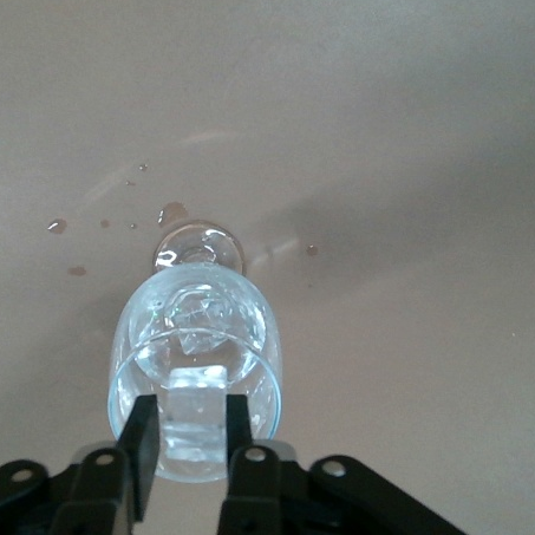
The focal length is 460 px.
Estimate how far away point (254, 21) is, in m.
0.316
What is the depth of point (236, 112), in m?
0.330
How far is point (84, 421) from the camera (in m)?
0.386
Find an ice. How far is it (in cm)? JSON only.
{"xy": [196, 398], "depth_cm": 16.6}
